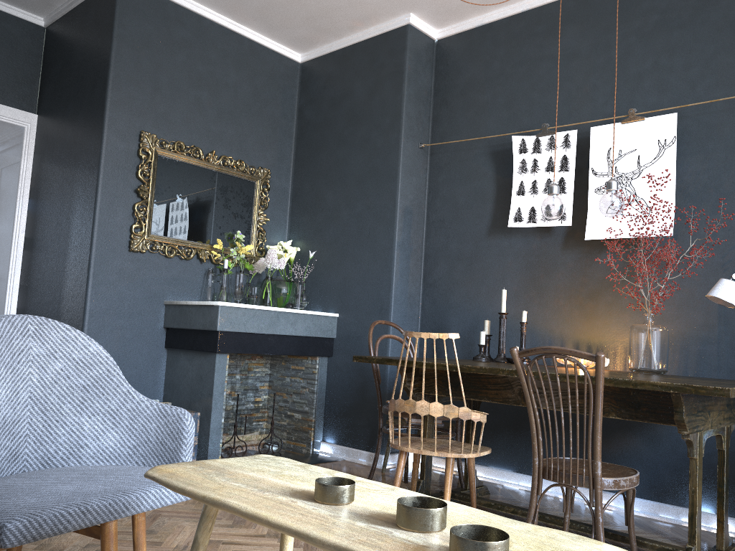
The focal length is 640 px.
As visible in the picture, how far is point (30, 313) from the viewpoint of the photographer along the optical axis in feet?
14.2

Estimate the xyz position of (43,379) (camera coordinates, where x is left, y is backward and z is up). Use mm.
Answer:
(872, -1713, -252)

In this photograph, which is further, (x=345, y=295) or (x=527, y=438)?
(x=345, y=295)

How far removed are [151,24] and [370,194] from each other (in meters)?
1.78

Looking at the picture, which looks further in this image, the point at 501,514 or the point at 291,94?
the point at 291,94

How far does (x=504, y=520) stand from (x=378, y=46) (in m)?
4.07

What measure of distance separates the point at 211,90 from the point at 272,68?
62cm

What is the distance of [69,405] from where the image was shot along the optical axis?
1756 mm

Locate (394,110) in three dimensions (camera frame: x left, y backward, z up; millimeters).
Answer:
(-182, -4308, 1189)

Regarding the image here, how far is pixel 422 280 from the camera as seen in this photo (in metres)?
4.37

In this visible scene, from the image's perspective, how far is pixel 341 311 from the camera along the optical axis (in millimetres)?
4446

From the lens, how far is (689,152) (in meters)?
3.29

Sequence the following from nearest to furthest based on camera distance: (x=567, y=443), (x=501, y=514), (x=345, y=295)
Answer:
(x=501, y=514)
(x=567, y=443)
(x=345, y=295)

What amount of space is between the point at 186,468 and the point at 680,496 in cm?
283

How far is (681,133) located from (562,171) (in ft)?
2.07

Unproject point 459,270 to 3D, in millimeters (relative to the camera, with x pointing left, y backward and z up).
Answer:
(-606, -4178, 97)

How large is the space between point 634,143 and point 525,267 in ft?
3.05

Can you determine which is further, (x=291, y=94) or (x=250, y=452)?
(x=291, y=94)

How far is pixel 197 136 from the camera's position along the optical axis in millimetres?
4339

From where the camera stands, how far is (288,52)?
4924 millimetres

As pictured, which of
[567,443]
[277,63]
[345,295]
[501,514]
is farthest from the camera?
[277,63]

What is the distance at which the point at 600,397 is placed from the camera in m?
2.02

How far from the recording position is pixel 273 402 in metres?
4.28
